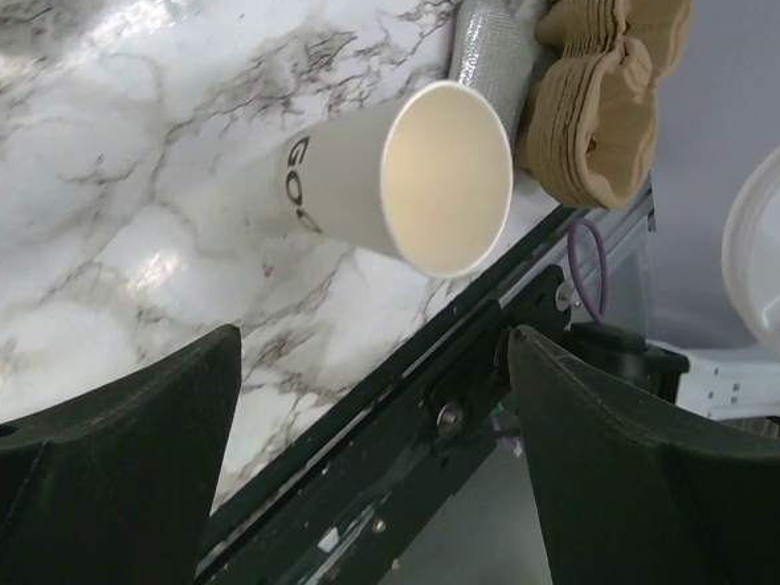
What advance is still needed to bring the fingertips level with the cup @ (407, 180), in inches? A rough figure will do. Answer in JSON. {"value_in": 5}
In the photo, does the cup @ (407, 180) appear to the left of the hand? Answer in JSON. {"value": false}
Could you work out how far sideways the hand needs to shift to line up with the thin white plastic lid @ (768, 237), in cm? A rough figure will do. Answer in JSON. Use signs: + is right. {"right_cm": 11}
